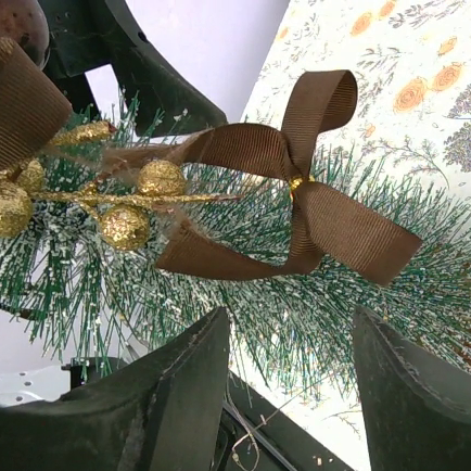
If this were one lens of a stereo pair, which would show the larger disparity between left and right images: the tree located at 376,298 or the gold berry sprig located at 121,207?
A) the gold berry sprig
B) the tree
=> A
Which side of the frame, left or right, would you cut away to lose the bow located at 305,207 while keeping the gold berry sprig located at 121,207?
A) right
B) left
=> A
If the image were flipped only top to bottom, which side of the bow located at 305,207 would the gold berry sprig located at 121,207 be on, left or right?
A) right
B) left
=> B
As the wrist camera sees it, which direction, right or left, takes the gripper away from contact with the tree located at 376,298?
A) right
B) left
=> B
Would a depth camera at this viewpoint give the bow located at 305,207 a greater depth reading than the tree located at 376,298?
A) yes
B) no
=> B
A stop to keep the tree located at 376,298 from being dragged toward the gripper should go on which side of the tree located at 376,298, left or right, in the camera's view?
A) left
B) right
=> A
